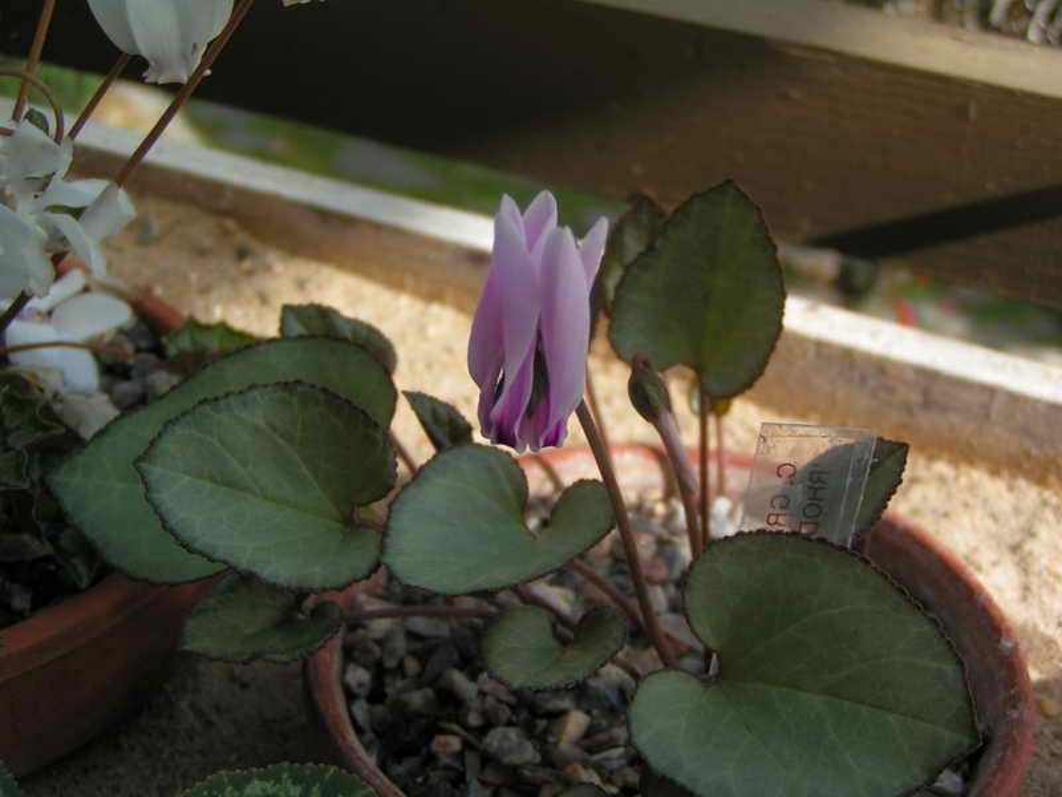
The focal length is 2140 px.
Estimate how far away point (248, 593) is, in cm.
34.5
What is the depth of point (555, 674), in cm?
31.8
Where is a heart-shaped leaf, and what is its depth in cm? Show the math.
Pixel: (128, 436)
Opposite edges: (80, 526), (351, 343)
Apparent span = √((351 - 80)² + (526 - 343)²) = 327 px
Actual span ≈ 5.4 cm
Distance = focal length · actual span / apparent span = 2140 · 5.4 / 327 = 35.3 cm
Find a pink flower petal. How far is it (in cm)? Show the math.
Pixel: (564, 323)
Opposite edges: (564, 227), (564, 419)
Apparent span = 419 - 227 = 192 px
Actual span ≈ 2.6 cm
Distance = focal length · actual span / apparent span = 2140 · 2.6 / 192 = 29.0 cm
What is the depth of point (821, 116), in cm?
48.5
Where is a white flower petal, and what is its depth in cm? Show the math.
Pixel: (90, 316)
Opposite edges: (52, 322), (132, 310)
Apparent span = √((132 - 52)² + (322 - 310)²) = 81 px
Actual span ≈ 1.5 cm
Distance = focal length · actual span / apparent span = 2140 · 1.5 / 81 = 39.6 cm
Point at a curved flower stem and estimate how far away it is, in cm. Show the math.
Pixel: (625, 534)
Opposite edges: (583, 401), (668, 664)
Apparent span = √((668 - 583)² + (664 - 401)²) = 276 px
Actual span ≈ 4.4 cm
Distance = focal length · actual span / apparent span = 2140 · 4.4 / 276 = 34.1 cm
